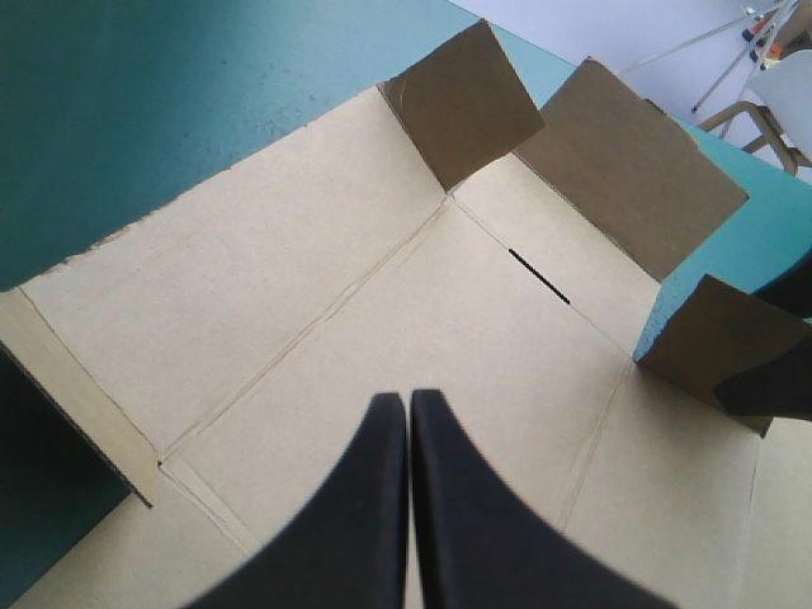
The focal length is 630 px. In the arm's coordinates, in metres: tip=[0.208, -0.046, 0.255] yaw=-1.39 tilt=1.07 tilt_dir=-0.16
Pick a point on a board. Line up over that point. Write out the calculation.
Board: at (316, 292)
Spot straight below the gripper: (160, 592)
Gap right in the image ≈ 0.056 m
Gap up in the image ≈ 0.161 m
Image right, in the arm's axes = (cos(yaw), sin(yaw)) = (cos(-1.39), sin(-1.39)) = (0.180, -0.984)
Image up, in the arm's axes = (-sin(yaw), cos(yaw)) = (0.984, 0.180)
Move = gap right × image right + gap up × image up = 0.056 × (0.180, -0.984) + 0.161 × (0.984, 0.180) = (0.169, -0.026) m
Target = tip + move = (0.208, -0.046) + (0.169, -0.026) = (0.377, -0.072) m
Distance to move = √(0.169² + (-0.026)²) = 0.171 m
Lined up before the move (within 0.02 m)? 0.171 ≥ 0.02, so no
